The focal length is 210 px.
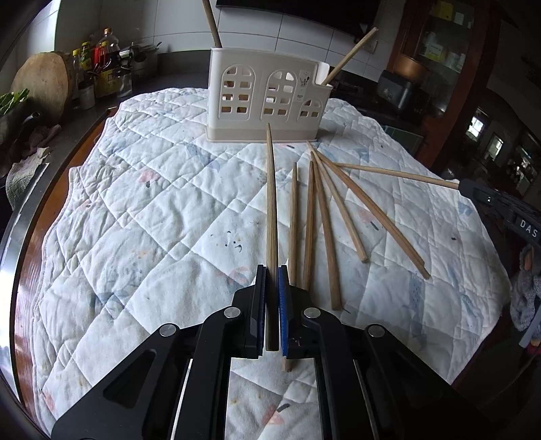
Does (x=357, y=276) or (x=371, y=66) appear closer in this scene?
(x=357, y=276)

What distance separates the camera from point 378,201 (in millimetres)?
268

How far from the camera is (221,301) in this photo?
14.5 cm

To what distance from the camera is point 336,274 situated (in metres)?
0.174

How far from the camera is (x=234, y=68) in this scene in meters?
0.215

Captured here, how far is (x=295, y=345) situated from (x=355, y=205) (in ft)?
0.719

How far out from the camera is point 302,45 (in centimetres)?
87.5

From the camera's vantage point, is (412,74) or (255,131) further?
(412,74)

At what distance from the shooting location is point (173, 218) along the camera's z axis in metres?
0.188

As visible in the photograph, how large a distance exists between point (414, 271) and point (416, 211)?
12.5cm

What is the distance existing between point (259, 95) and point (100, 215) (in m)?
0.252

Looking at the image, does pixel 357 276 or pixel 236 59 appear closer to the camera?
pixel 357 276

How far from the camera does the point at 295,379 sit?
0.373 ft

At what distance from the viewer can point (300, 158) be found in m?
0.299

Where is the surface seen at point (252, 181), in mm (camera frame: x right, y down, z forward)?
(-24, -44, 244)

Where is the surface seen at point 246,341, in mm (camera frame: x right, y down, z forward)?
(-9, 42, 63)

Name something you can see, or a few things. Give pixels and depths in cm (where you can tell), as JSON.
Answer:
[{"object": "quilted cloth", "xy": [152, 203], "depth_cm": 19.5}, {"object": "long chopstick", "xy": [271, 190]}, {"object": "cream holder", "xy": [264, 102], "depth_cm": 26.3}]

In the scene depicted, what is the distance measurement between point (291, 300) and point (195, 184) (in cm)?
18.5
